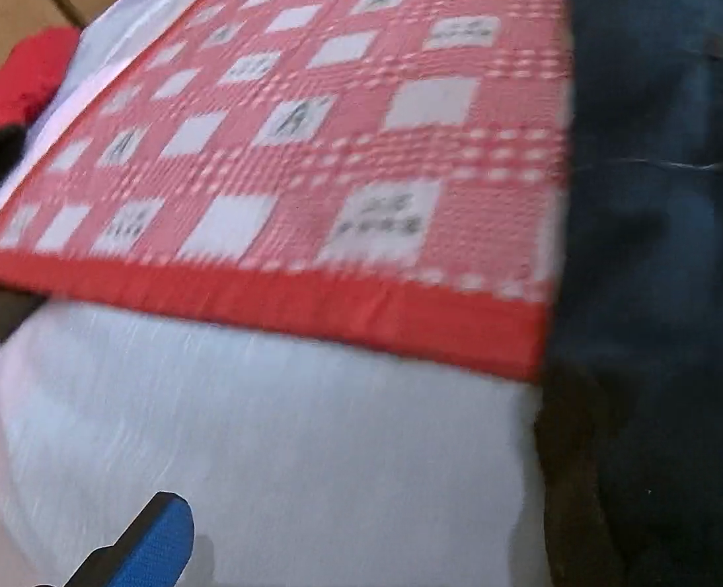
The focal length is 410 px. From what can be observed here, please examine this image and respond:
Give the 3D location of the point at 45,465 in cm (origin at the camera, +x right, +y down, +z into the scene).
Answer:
(-14.2, 7.0, 13.9)

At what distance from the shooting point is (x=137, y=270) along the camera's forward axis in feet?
0.591

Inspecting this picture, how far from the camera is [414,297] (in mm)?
130

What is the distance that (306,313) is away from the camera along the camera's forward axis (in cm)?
13.9

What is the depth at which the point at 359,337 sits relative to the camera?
0.129 m

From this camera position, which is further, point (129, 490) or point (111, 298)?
point (111, 298)

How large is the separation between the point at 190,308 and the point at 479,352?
10.9cm

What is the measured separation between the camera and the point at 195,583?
0.101m

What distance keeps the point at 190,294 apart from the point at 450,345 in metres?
0.103

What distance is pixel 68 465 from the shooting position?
136mm

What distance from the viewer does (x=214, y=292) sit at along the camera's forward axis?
15.7 centimetres

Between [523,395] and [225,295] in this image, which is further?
[225,295]

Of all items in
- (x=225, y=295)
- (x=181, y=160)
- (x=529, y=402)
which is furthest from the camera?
(x=181, y=160)

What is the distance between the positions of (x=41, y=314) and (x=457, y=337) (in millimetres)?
225

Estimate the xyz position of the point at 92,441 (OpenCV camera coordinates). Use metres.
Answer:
(-0.109, 0.055, 0.138)

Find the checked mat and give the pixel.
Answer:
(318, 119)

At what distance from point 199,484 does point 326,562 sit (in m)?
0.049

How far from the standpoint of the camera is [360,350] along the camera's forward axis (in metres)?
0.127
